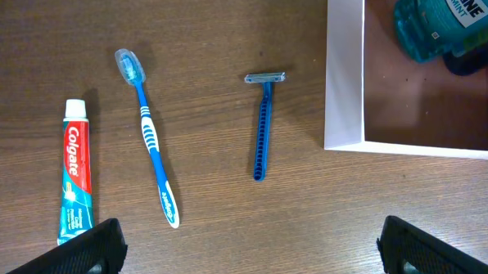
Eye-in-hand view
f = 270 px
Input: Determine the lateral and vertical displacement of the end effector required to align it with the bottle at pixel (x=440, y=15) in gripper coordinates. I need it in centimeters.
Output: 17.4 cm to the right and 6.7 cm up
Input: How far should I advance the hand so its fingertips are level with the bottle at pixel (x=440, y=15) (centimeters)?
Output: approximately 20.1 cm
